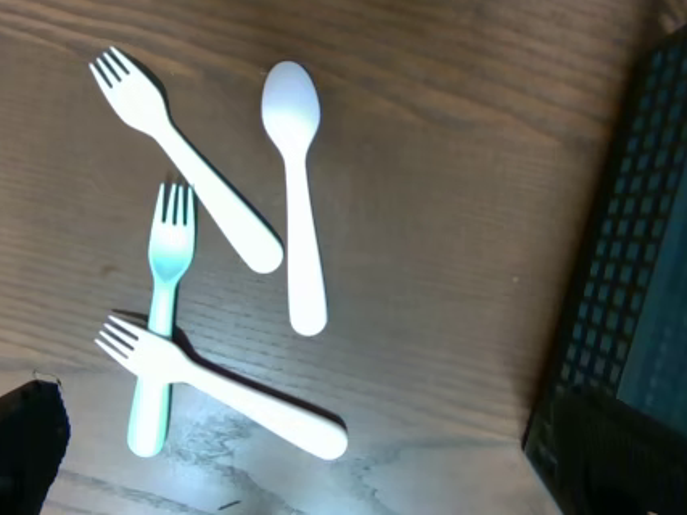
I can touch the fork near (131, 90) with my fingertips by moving 98 millimeters left, 10 millimeters up and 232 millimeters forward.
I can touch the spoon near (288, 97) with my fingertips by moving 7 millimeters left, 6 millimeters up and 235 millimeters forward.
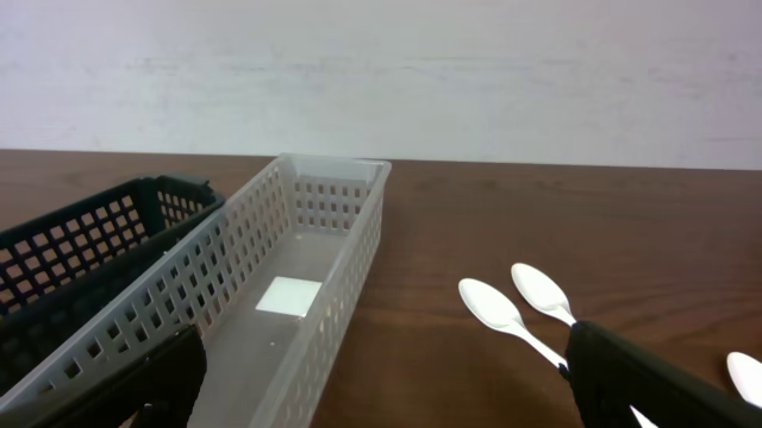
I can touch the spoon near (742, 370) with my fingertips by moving 258 millimeters right, 144 millimeters down and 131 millimeters forward.
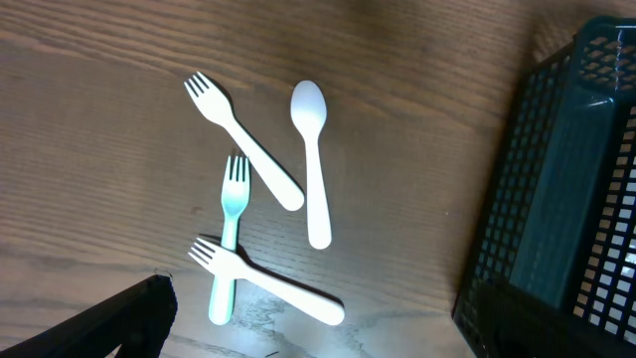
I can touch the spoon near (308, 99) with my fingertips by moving 11 millimeters left, 5 millimeters up and 237 millimeters forward.
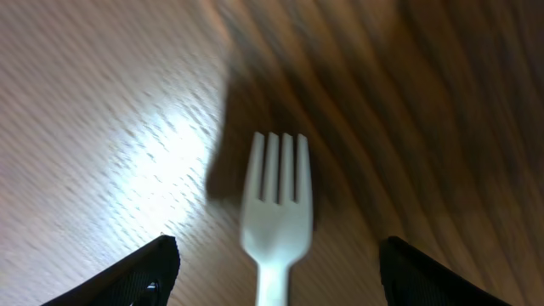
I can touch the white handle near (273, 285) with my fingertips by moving 1 millimeter right, 28 millimeters down and 9 millimeters forward.
